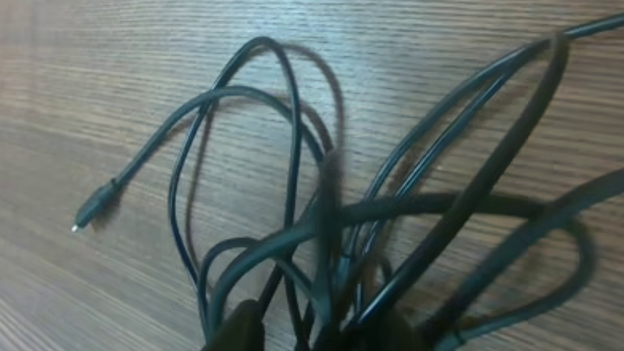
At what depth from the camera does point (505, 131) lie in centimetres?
15.9

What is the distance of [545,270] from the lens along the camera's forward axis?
0.508 feet

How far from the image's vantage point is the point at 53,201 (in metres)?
0.314

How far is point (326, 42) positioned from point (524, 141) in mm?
83

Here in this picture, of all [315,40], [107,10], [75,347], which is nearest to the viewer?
[315,40]

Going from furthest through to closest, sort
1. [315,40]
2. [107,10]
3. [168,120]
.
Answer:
[107,10] → [168,120] → [315,40]

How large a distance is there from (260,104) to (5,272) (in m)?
0.246

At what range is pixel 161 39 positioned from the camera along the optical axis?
25.1 centimetres

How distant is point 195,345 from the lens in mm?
245

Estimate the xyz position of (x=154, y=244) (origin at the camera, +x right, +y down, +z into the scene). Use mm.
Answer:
(-78, 34, 260)

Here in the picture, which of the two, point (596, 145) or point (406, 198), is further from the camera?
point (406, 198)

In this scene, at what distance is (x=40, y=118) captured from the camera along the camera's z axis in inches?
12.59

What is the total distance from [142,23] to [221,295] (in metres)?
0.142

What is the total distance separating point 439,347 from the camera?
175mm

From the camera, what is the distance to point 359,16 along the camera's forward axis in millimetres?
187

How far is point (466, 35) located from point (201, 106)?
0.125 meters

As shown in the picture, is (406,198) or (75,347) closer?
(406,198)

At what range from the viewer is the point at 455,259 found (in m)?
0.171

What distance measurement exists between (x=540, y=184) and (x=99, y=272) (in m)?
0.232

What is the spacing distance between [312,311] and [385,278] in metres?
0.036

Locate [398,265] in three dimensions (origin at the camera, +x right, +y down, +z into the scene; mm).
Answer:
(30, 31, 181)

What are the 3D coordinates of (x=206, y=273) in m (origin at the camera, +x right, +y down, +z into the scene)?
(-0.047, 0.044, 0.238)

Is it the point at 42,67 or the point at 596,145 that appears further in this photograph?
the point at 42,67
